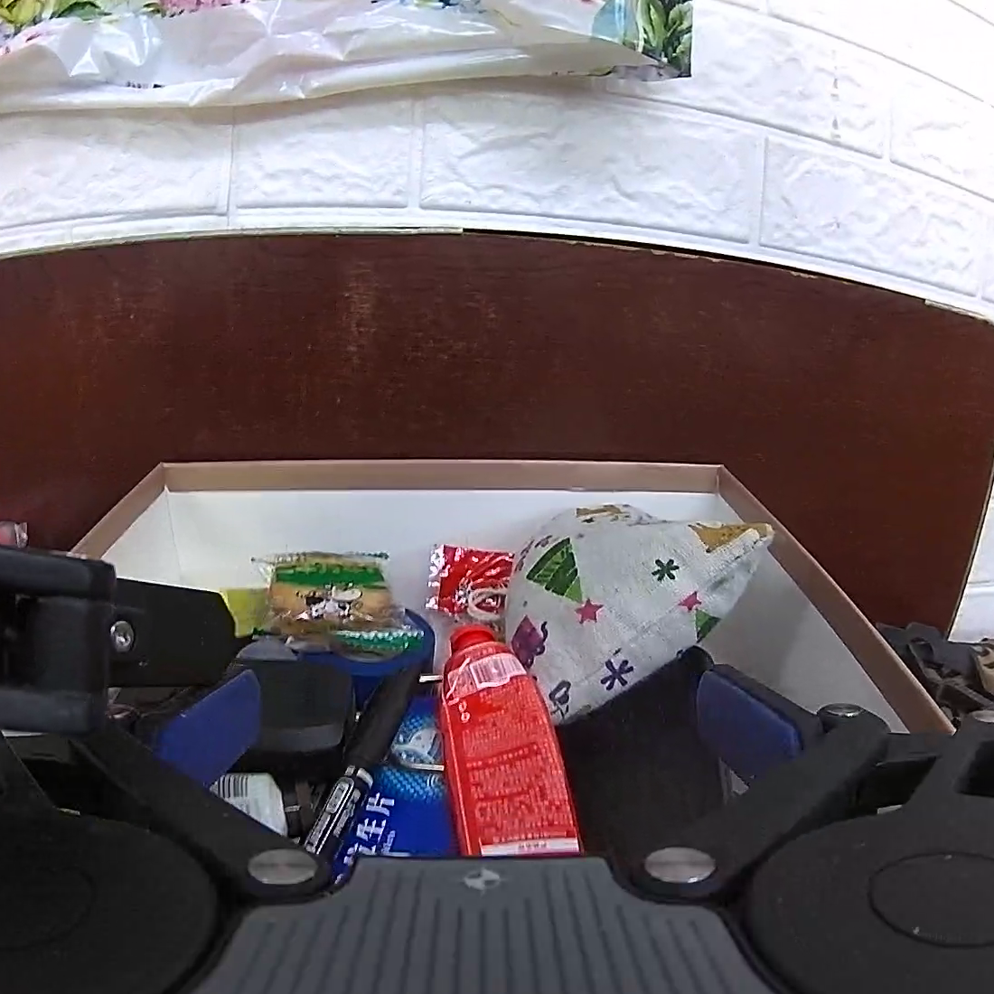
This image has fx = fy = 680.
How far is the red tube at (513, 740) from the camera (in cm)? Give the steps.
Actual span ≈ 3.5 cm
Endpoints: (443, 754), (555, 733)
Apparent span = √((555 − 443)² + (754 − 733)²) = 114 px
Depth = focal length × actual span ÷ apparent span = 680 × 3.5 ÷ 114 = 20.9 cm
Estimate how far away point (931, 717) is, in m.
0.16
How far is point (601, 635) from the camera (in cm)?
22.1
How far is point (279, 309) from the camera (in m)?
0.32
